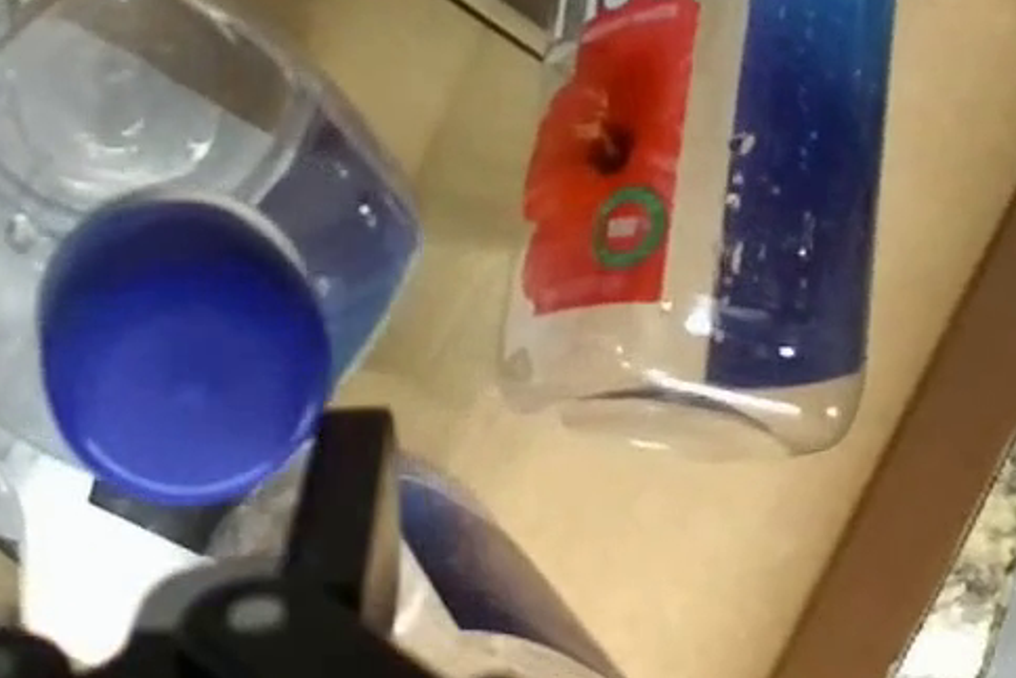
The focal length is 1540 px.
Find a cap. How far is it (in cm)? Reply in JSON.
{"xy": [183, 334], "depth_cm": 15.8}
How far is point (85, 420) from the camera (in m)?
0.157
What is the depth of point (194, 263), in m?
0.160
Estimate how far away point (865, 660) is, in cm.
41.8
